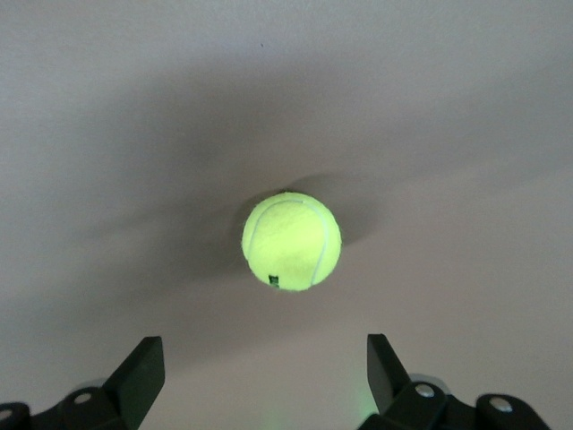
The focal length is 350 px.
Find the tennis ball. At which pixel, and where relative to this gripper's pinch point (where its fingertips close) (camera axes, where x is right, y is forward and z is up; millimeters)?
(292,240), offset (13, 50, 45)

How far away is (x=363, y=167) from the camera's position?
9.89 inches

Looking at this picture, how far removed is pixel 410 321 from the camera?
0.329m

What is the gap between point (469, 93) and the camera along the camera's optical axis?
229 mm

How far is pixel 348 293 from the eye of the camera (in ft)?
1.010

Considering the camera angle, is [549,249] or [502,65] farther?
[549,249]

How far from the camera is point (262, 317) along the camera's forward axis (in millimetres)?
317

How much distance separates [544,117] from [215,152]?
0.759 ft

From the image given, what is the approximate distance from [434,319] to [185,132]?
0.911ft

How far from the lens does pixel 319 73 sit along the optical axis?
0.718 feet

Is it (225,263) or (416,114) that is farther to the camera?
(225,263)

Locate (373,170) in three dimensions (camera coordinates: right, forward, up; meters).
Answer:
(0.062, 0.253, 0.033)

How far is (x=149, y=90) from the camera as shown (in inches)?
8.62

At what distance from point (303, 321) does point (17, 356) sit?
0.273 metres

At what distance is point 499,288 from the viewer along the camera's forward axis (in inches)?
12.39

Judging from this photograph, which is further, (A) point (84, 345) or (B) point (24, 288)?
(A) point (84, 345)

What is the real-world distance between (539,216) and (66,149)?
36.1 cm

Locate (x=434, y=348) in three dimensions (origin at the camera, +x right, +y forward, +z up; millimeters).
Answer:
(148, 349, -134)
